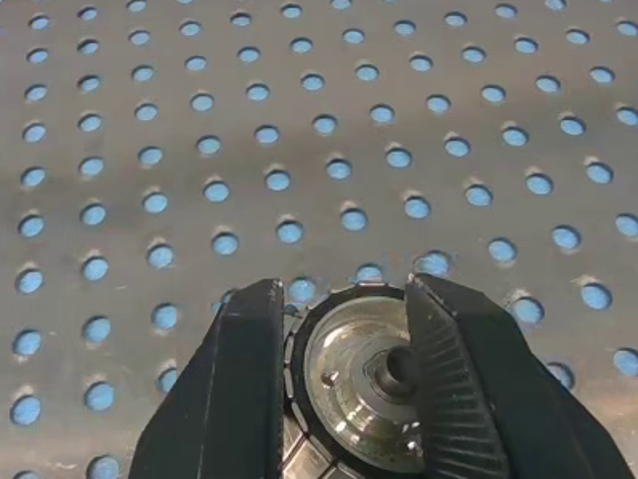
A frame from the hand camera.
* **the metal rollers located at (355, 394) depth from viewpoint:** 10 cm.
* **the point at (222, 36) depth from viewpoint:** 23 cm.
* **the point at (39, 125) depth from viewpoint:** 21 cm.
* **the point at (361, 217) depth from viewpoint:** 19 cm.
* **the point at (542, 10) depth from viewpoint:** 23 cm.
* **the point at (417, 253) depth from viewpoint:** 18 cm.
